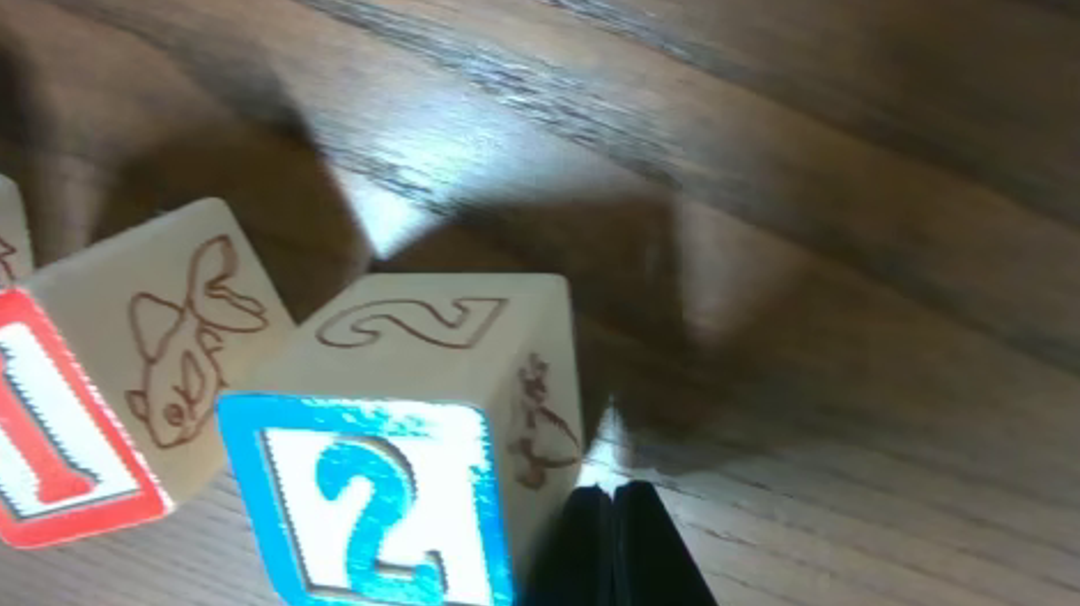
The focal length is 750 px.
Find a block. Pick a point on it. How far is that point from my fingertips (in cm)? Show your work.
Where the fingertips would meet: at (600, 540), depth ≈ 9.5 cm
Block: at (54, 386), depth ≈ 7.8 cm
Ahead = object depth - fingertip depth = 7.8 - 9.5 = -1.7 cm
Right of the fingertips ≈ -5.8 cm
Down from the fingertips ≈ -2.2 cm
Distance = sqrt(ahead^2 + right^2 + down^2) = sqrt((-1.7)^2 + (-5.8)^2 + (-2.2)^2) = 6.4 cm
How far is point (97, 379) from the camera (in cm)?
7.8
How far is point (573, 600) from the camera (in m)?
0.07
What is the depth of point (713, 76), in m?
0.08
